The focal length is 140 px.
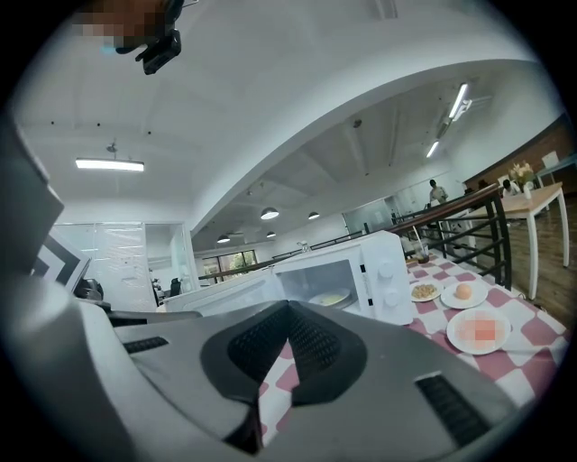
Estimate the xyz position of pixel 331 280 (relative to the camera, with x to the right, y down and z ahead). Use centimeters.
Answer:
(22.2, 22.7, 63.7)

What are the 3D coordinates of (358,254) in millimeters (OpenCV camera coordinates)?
(194, 55, 341)

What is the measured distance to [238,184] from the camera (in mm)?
1860

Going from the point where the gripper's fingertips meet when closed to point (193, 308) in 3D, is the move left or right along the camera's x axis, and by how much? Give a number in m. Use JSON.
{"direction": "left", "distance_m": 0.213}

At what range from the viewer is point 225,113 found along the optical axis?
1623 millimetres

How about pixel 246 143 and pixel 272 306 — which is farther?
pixel 246 143

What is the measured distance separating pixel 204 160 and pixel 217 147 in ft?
1.839

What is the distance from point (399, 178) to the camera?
330.6cm

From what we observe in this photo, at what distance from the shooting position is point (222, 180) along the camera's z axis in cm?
204.1

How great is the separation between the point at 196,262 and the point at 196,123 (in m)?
4.045

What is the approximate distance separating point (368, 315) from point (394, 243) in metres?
0.224

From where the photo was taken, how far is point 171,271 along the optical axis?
2.905 metres

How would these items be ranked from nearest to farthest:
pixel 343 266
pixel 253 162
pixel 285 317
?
pixel 285 317 → pixel 343 266 → pixel 253 162

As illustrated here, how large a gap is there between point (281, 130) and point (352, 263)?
1580mm

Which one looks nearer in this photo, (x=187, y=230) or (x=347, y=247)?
(x=347, y=247)

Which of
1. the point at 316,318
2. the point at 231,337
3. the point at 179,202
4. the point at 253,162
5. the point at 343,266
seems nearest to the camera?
the point at 231,337

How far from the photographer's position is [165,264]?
9.216ft

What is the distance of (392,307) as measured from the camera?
26.8cm

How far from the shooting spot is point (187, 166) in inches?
94.65

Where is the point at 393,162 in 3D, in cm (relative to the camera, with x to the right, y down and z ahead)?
(334.4, -223.3, 332.8)

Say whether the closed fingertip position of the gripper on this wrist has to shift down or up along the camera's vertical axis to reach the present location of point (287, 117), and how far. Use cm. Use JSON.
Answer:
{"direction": "up", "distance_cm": 134.9}

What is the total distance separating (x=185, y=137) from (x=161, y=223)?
6.055 ft

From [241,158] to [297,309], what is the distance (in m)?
2.088

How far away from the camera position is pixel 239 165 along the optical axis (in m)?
1.757

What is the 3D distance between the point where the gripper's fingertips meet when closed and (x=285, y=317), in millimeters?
17

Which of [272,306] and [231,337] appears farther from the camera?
[272,306]

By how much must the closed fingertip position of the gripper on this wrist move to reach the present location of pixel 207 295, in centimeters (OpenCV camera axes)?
(-19.3, 10.3, 19.7)
